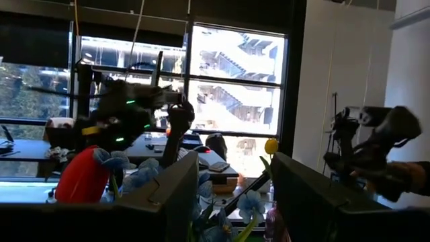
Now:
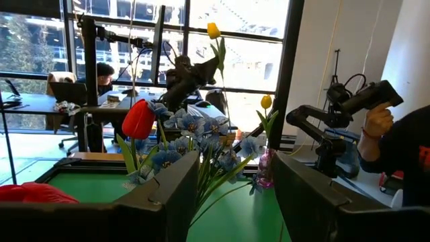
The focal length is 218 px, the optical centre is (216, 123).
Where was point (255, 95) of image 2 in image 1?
[257, 139]
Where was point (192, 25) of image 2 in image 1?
[193, 73]
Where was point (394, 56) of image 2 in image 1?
[392, 99]
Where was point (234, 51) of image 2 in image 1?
[234, 97]
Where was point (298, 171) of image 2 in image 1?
on the gripper
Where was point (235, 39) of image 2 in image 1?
[234, 85]
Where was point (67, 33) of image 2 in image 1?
[72, 82]
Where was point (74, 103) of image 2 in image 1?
[68, 149]
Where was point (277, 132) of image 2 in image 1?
hidden
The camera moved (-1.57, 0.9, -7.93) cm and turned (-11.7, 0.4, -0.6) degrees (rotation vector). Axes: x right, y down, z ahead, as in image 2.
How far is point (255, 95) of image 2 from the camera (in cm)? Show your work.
Same point in image 1: (257, 139)
Lens distortion: small
Corrected for the turn = (257, 139) rotated by (11.7, -0.4, 0.6) degrees = (256, 95)
Parallax in x = 256 - 255 = 1 px, too small to triangulate
Estimated depth ≈ 355.8 cm
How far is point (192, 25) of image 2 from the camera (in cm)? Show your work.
Same point in image 1: (193, 73)
Lens distortion: small
Corrected for the turn = (193, 73) rotated by (11.7, -0.4, 0.6) degrees = (191, 23)
Parallax in y = 23 - 25 = -2 px, too small to triangulate
Estimated depth ≈ 326.7 cm
